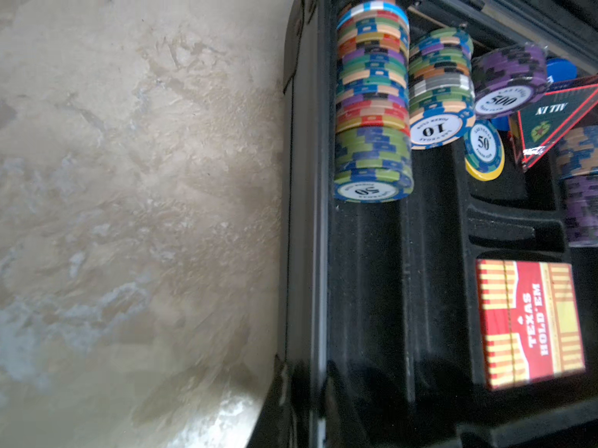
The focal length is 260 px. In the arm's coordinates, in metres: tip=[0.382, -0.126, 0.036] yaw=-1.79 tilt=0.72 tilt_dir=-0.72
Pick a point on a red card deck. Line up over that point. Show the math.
Red card deck: pixel (528, 321)
Spot straight below the gripper: (309, 372)
Gap right in the picture ≈ 0.135 m
Gap up in the picture ≈ 0.005 m
Picture right, in the arm's axes = (cos(yaw), sin(yaw)) = (cos(-1.79), sin(-1.79)) = (-0.217, -0.976)
Picture up, in the arm's axes = (-sin(yaw), cos(yaw)) = (0.976, -0.217)
Move = gap right × picture right + gap up × picture up = 0.135 × (-0.217, -0.976) + 0.005 × (0.976, -0.217) = (-0.024, -0.133) m
Target = tip + move = (0.382, -0.126) + (-0.024, -0.133) = (0.358, -0.259) m
Length of the move = √((-0.024)² + (-0.133)²) = 0.135 m
Already lined up (within 0.02 m)? 0.135 ≥ 0.02, so no
